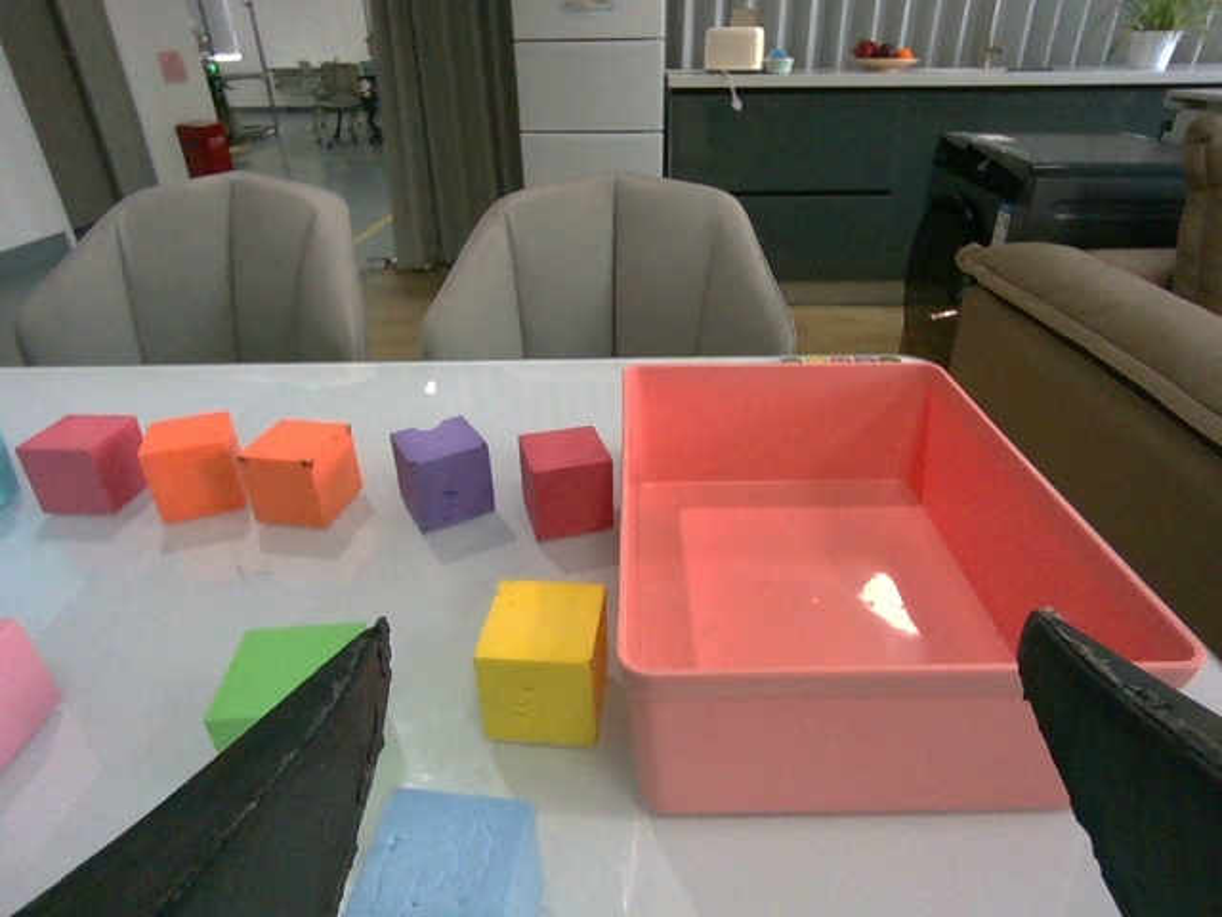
Which has the lower depth value, the pink bin or the paler blue block @ (451,854)?
=> the paler blue block
Can you estimate how wide the orange block @ (298,469) actually is? Report lengths in centimetres.
=> approx. 8.8 centimetres
In the actual world, the orange block @ (298,469) is how far from the pink bin @ (842,549)? Report lengths in centimetres.
=> approx. 40.1 centimetres
